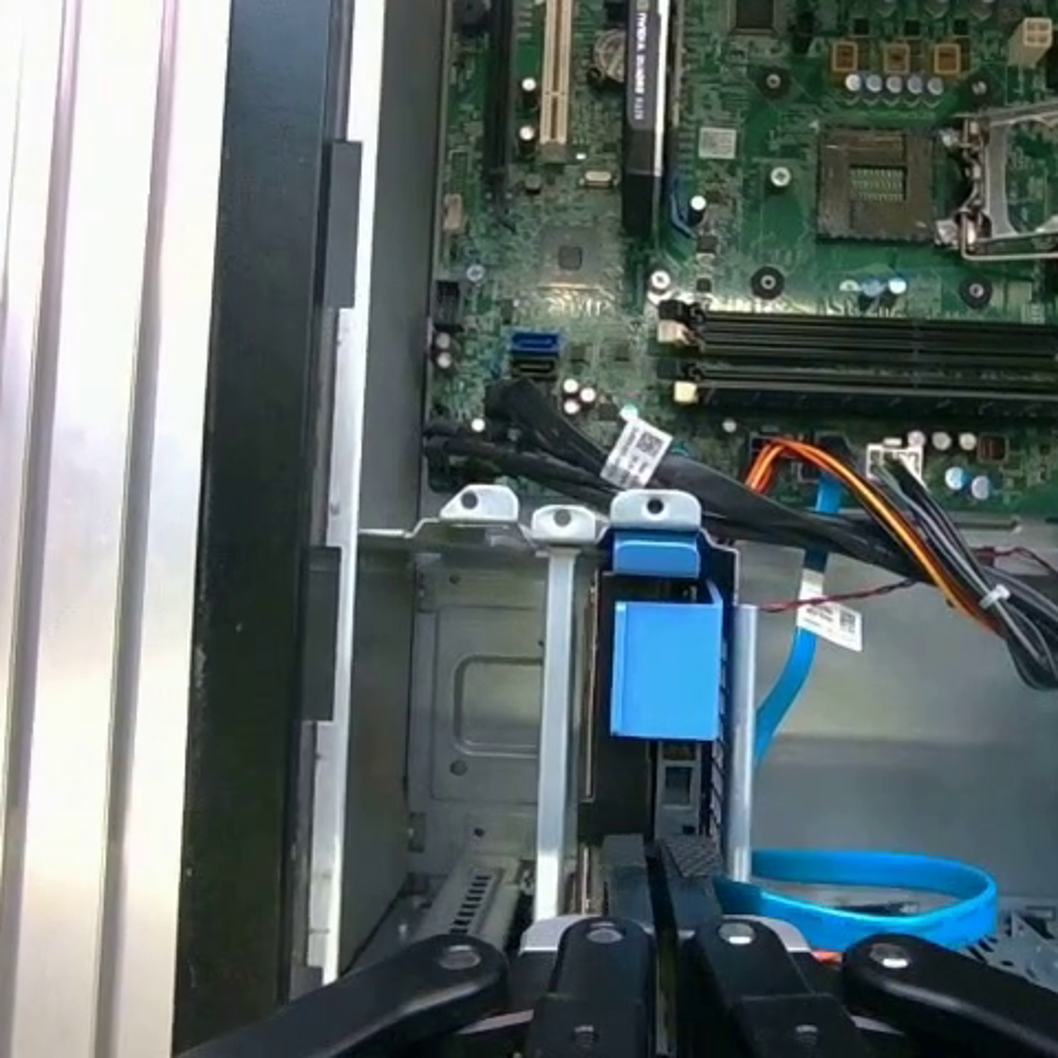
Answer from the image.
Query: Verify: width of the chip seen at (x=876, y=170) > 4 in?
(a) Yes
(b) No
Result: (b)
